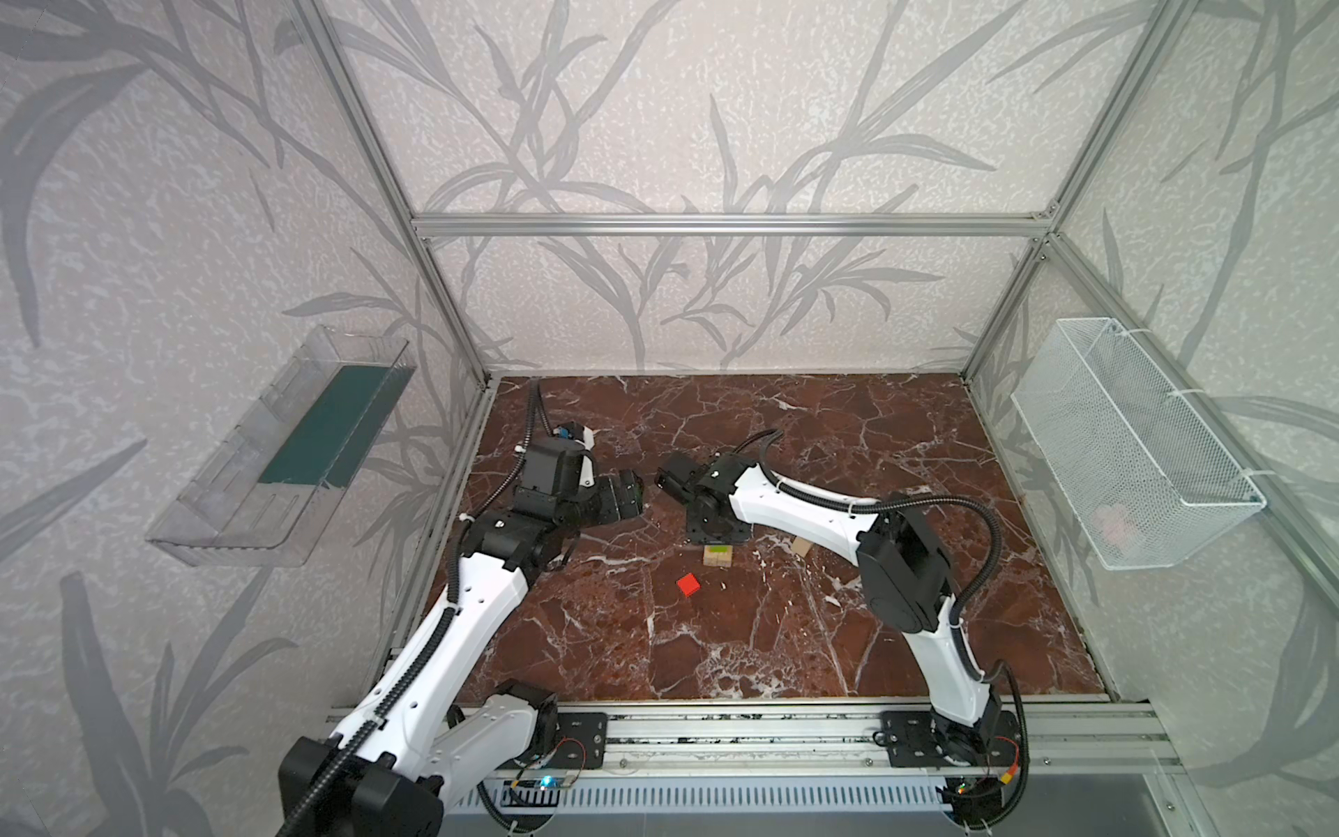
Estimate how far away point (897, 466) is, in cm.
107.7
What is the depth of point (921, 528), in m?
0.549
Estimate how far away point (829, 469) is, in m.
1.071
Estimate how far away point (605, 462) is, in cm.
108.3
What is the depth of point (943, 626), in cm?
56.8
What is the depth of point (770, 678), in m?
0.811
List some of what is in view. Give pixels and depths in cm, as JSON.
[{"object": "red cube", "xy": [688, 583], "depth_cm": 90.3}, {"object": "aluminium frame crossbar", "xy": [424, 225], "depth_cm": 95.5}, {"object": "aluminium base rail", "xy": [755, 737], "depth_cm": 76.6}]
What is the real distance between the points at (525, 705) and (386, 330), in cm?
68.8
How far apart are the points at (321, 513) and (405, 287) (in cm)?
52.8
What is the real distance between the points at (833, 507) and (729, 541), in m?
0.293
